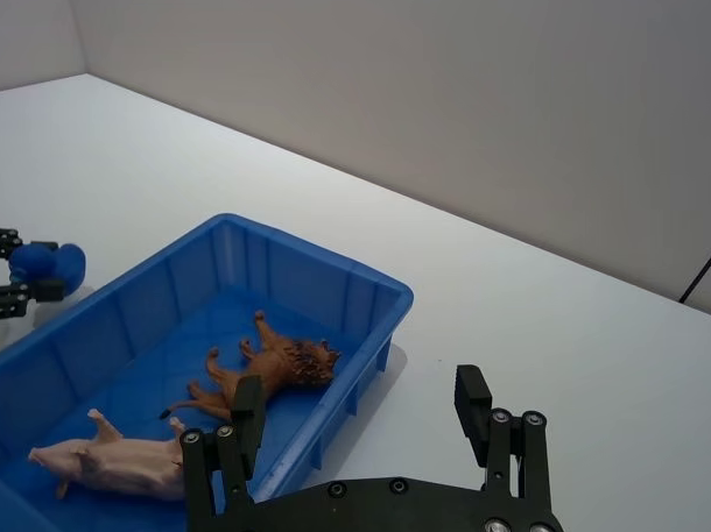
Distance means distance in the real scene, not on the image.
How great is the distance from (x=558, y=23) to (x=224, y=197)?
387mm

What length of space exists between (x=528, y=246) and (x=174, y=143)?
486mm

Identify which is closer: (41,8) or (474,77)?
(474,77)

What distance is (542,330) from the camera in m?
0.416

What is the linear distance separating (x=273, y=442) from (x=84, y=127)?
22.74 inches

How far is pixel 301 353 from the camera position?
32.1cm

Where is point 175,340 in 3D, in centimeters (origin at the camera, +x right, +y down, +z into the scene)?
(-14.1, 5.9, 35.6)

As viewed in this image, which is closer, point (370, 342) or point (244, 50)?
point (370, 342)

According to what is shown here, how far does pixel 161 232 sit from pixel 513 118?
38.6cm

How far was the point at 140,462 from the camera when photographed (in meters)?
0.251

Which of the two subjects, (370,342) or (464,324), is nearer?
(370,342)

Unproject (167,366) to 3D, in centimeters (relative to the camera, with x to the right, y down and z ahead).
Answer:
(-14.0, 7.5, 33.7)

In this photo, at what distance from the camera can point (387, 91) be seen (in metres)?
0.539

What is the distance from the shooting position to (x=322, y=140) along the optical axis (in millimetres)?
624

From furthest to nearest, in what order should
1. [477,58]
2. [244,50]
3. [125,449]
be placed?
[244,50] → [477,58] → [125,449]

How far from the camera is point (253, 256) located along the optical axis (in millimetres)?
383

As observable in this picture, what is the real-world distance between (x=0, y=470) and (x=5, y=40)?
729 millimetres

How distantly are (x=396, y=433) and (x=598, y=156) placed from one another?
33.4 cm

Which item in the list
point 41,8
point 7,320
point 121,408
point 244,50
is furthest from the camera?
point 41,8

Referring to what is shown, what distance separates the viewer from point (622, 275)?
1.627ft

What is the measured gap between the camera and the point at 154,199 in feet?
1.723

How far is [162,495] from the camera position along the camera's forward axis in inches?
9.89

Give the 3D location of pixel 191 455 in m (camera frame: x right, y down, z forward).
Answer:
(-0.050, 0.058, 0.139)
